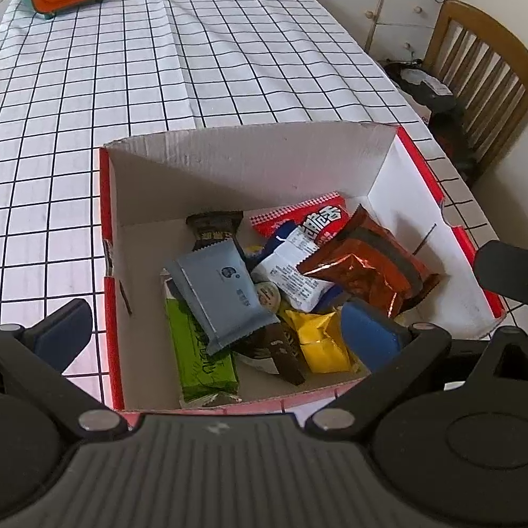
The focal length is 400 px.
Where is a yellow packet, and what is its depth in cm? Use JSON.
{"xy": [323, 349], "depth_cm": 27.6}
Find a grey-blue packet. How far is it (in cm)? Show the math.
Pixel: (214, 281)
Opposite edges: (189, 309), (250, 278)
Size in the image = √((250 - 189)² + (309 - 278)²) = 68 px
Physical size ≈ 5.4 cm
Distance from the camera = focal length · physical size / size in the image = 400 · 5.4 / 68 = 31.8 cm
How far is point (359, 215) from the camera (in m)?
0.321
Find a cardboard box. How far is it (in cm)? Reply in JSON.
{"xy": [157, 180], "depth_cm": 35.7}
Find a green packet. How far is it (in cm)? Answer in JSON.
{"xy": [208, 380], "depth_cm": 28.5}
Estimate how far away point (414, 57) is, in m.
1.148
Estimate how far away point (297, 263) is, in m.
0.300
